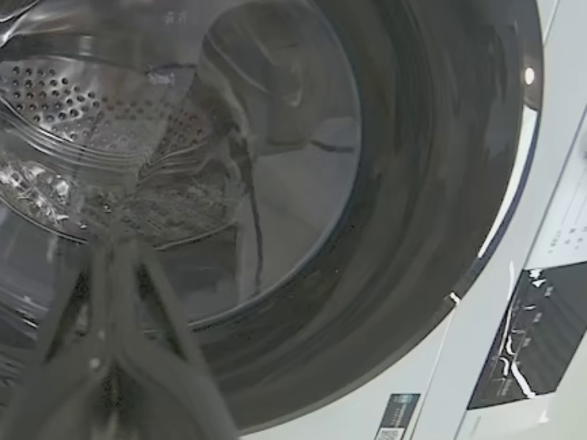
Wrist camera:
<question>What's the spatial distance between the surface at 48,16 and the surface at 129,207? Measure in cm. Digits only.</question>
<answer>15.9</answer>
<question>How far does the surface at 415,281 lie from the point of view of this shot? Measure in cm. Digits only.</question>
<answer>50.2</answer>
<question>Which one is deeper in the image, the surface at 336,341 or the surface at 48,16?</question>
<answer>surface at 336,341</answer>
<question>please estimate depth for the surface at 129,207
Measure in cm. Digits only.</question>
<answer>51.3</answer>
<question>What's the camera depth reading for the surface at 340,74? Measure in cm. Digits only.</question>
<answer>44.3</answer>
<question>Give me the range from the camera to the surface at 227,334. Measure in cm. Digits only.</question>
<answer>52.4</answer>
